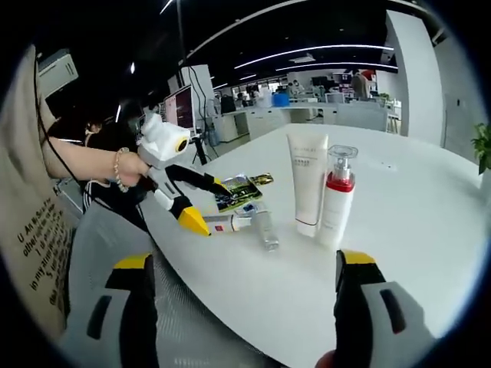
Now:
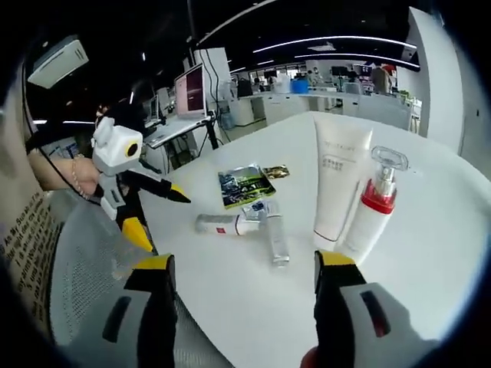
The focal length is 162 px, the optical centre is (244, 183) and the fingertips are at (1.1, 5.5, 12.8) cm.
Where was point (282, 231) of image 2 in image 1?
[270, 222]
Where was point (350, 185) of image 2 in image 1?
[317, 177]
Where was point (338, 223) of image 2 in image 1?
[314, 209]
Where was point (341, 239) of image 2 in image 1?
[320, 222]
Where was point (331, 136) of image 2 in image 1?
[298, 142]
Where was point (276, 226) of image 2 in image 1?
[265, 219]
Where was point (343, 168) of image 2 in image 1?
[309, 164]
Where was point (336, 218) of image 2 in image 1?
[311, 205]
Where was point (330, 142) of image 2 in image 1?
[298, 147]
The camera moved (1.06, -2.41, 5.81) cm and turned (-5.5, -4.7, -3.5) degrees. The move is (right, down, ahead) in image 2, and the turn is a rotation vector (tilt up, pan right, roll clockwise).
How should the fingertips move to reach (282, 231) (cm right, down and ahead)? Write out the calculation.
Match in image 1: (270, 222)
Lens distortion: small
Corrected for the turn = (270, 222) rotated by (5.5, 4.7, 3.5) degrees = (281, 208)
Parallax in y = 208 - 231 = -23 px
Pixels from centre = 208 - 183 = 25 px
Depth = (focal length · move down - pixels from centre · move ahead) / parallax = (162 · (-2.41) - 25 · 5.81) / (-23) = (-390.42 - 145.25) / (-23) = -535.67 / (-23) = 23.3 cm
Right of the camera ≈ 5.7 cm
Down from the camera ≈ 7.3 cm
From the fingertips = (right, down, depth) - fingertips = (5.7, 7.3, 23.3) - (1.1, 5.5, 12.8) = (4.6, 1.8, 10.5) cm
Between the fingers? no
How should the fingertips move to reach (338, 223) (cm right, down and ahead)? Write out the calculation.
Match in image 1: (314, 209)
Lens distortion: too large to triangulate
Depth ≈ 16.8 cm
Right of the camera ≈ 11.5 cm
Down from the camera ≈ 4.9 cm
From the fingertips = (right, down, depth) - fingertips = (11.5, 4.9, 16.8) - (1.1, 5.5, 12.8) = (10.4, -0.6, 4.0) cm
Between the fingers? no
